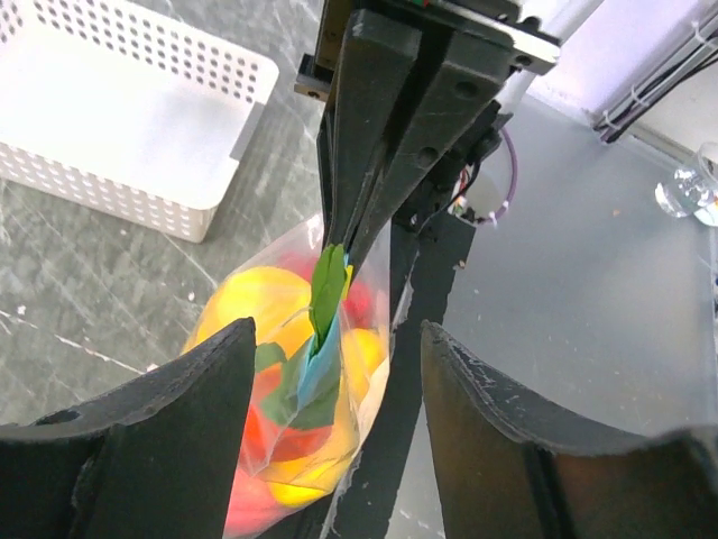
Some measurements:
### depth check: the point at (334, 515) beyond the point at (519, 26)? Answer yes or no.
yes

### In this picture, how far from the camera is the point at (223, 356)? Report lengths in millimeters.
112

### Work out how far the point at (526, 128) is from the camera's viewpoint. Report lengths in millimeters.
733

